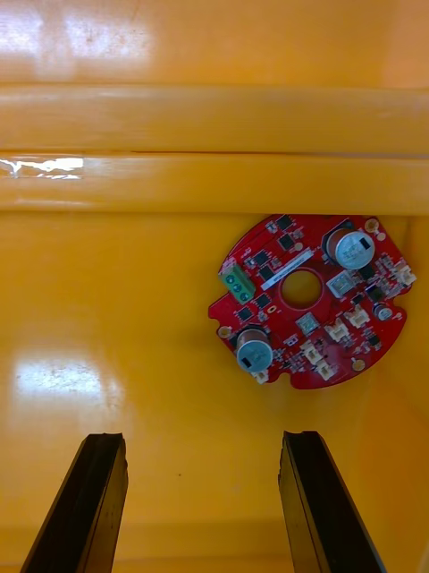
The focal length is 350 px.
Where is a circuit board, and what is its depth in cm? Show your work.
Pixel: (350, 320)
Opposite edges: (217, 300), (393, 303)
Span in the image = √((393 - 217)² + (303 - 300)²) = 176 px
True span ≈ 8.5 cm
Distance = focal length × true span / span in the image = 350 × 8.5 / 176 = 16.9 cm
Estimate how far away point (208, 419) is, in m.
0.20
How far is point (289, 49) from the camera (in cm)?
13.5
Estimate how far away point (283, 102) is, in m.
0.08
